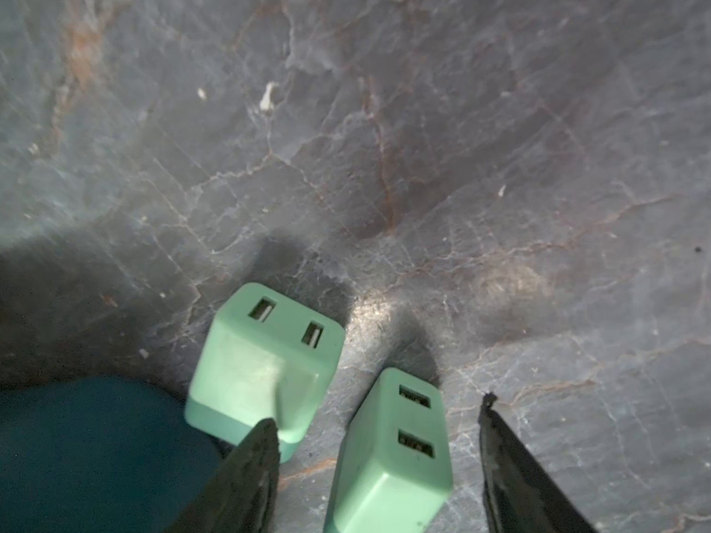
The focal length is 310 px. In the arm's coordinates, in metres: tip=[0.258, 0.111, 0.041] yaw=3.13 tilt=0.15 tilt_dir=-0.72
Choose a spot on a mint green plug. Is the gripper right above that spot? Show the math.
Mint green plug: at (272, 349)
Where the gripper would land: (378, 446)
Gap right in the picture ≈ -0.032 m
Gap up in the picture ≈ 0.027 m
Picture right, in the arm's axes = (cos(yaw), sin(yaw)) = (cos(3.13), sin(3.13)) = (-1.000, 0.012)
Picture up, in the arm's axes = (-sin(yaw), cos(yaw)) = (-0.012, -1.000)
Move = gap right × picture right + gap up × picture up = -0.032 × (-1.000, 0.012) + 0.027 × (-0.012, -1.000) = (0.032, -0.027) m
Goal = tip + move = (0.258, 0.111) + (0.032, -0.027) = (0.290, 0.084) m
Length of the move = √(0.032² + (-0.027)²) = 0.042 m
Lined up (within 0.02 m)? 0.042 ≥ 0.02, so no
